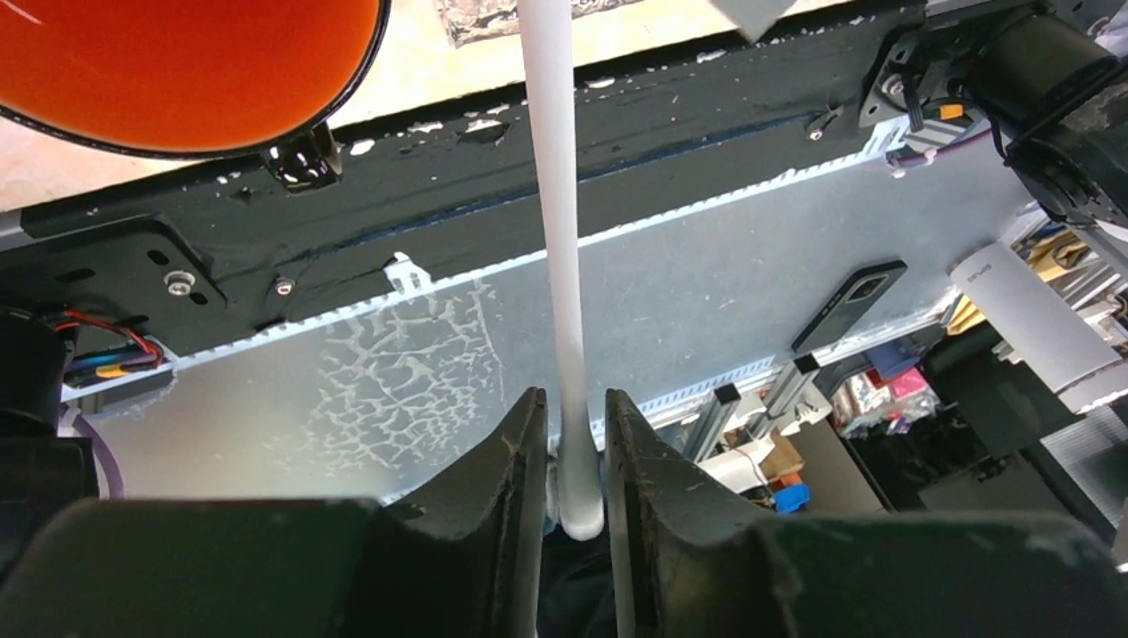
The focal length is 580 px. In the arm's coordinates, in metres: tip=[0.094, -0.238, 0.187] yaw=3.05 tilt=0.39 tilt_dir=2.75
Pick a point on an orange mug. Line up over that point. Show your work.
Orange mug: at (154, 79)
Spot straight below the gripper: (573, 393)
Error right in the image ≈ -0.071 m
Error up in the image ≈ 0.058 m
Image right, in the arm's axes = (cos(yaw), sin(yaw)) = (cos(3.05), sin(3.05)) = (-0.996, 0.091)
Image up, in the arm's axes = (-sin(yaw), cos(yaw)) = (-0.091, -0.996)
Move = error right * image right + error up * image up = -0.071 * (-0.996, 0.091) + 0.058 * (-0.091, -0.996) = (0.065, -0.064) m
Goal = tip + move = (0.094, -0.238) + (0.065, -0.064) = (0.159, -0.302) m
Length of the move = sqrt(0.065^2 + (-0.064)^2) = 0.091 m
Already lined up (within 0.02 m)? 0.091 >= 0.02, so no
